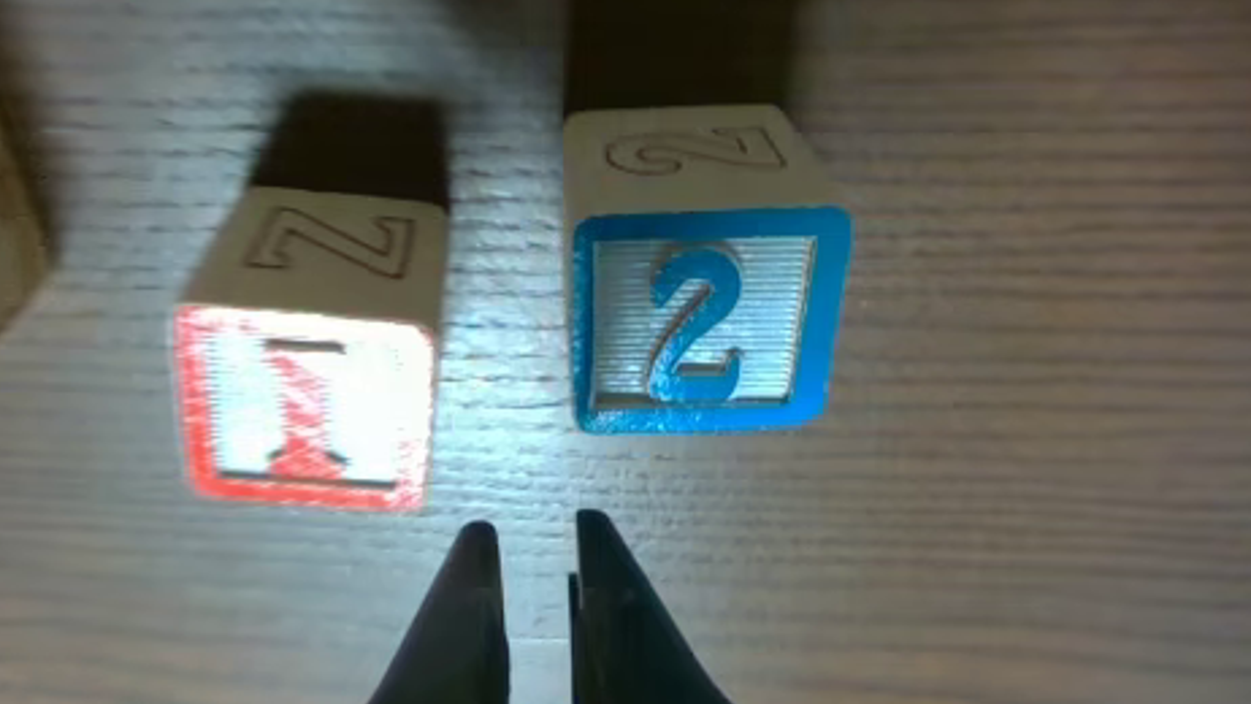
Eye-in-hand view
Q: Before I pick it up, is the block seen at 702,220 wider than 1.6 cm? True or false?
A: true
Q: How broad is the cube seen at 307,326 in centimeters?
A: Best guess: 3 cm.
